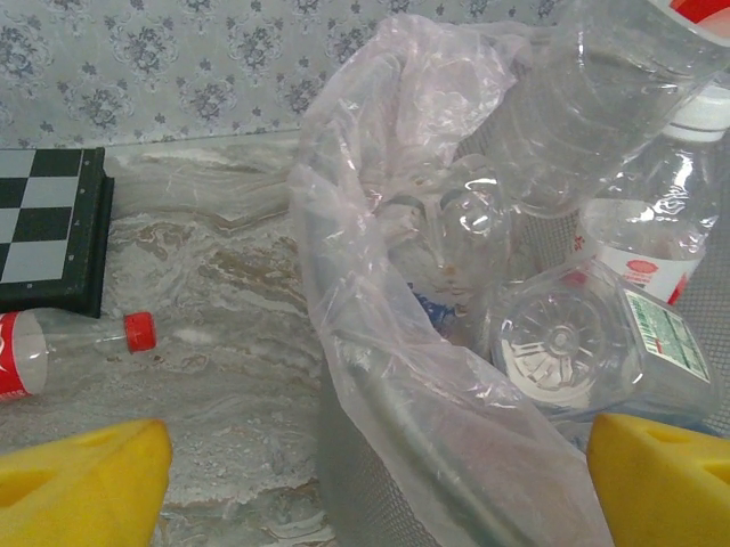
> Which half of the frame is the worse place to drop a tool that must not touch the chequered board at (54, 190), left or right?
left
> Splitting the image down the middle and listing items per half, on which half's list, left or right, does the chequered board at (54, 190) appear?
left
